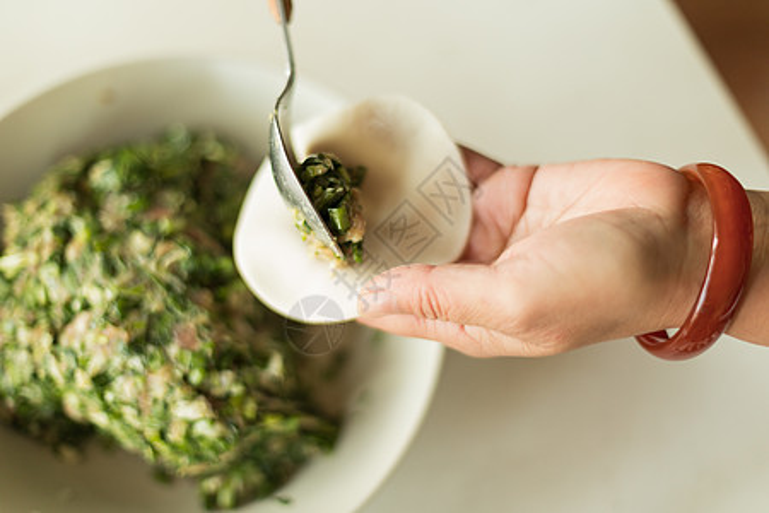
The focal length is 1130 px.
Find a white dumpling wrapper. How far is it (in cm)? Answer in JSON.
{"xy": [390, 206], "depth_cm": 44.9}
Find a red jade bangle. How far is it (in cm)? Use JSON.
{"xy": [718, 267], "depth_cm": 39.2}
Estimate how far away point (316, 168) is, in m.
0.417
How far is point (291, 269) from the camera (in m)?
0.439
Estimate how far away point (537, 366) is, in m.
0.529
